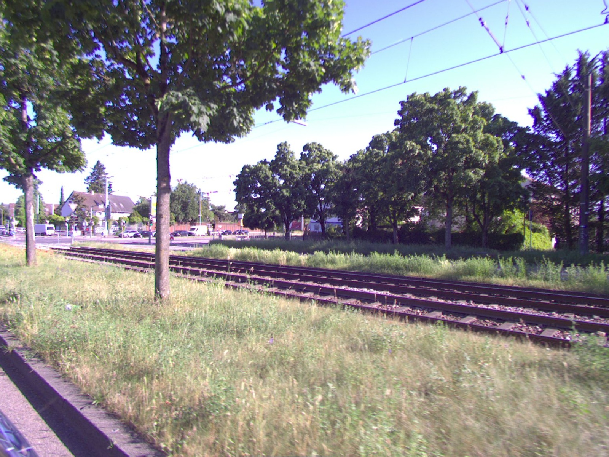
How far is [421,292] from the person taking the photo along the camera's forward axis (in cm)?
968

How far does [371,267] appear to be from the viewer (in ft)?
46.0

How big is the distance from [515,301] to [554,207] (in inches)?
1314

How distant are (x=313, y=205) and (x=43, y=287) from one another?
35965 millimetres

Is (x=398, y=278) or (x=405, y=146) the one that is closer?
(x=398, y=278)

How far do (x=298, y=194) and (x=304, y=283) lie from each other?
3135cm

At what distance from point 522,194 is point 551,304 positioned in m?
23.4

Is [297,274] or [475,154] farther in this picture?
[475,154]

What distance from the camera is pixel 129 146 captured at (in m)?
8.19

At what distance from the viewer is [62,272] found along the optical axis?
455 inches

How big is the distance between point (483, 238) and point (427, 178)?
54.1ft

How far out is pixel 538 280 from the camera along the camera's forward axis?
33.7ft

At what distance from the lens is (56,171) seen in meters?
14.1

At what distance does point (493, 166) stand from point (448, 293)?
23.1 meters

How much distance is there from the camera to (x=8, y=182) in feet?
42.7

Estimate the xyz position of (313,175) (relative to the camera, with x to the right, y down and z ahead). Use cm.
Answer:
(108, -627, 4653)

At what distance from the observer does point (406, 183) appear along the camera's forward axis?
27087 mm

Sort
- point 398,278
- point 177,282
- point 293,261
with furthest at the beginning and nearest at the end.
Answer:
point 293,261 > point 398,278 > point 177,282

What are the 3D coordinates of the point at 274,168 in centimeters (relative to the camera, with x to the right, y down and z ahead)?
(-362, -697, 4573)

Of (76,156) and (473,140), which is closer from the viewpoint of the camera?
(76,156)

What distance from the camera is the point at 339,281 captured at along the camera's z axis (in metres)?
11.4

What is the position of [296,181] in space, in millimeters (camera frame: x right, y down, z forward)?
(-909, -5228, 43560)

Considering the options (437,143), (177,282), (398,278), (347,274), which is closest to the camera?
(177,282)
